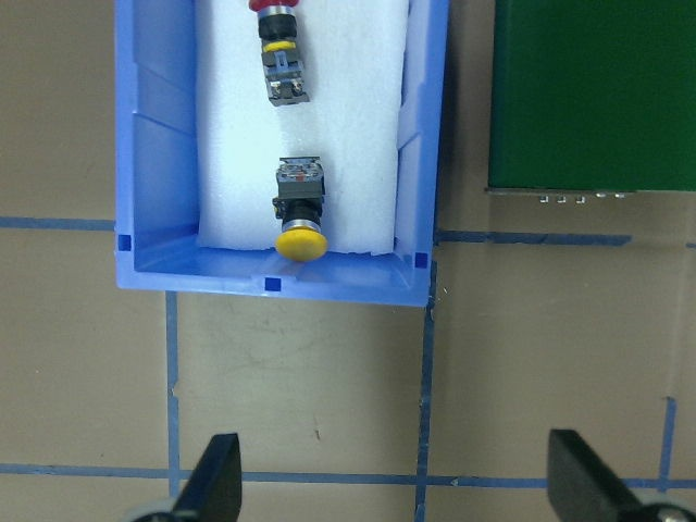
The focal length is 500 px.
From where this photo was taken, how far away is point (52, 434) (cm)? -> 48.3 centimetres
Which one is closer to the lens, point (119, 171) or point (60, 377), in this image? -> point (119, 171)
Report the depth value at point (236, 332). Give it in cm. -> 47.1 centimetres
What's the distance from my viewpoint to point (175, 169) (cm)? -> 38.2 centimetres
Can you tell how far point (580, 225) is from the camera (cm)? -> 46.3 centimetres
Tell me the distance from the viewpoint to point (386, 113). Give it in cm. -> 41.7 centimetres
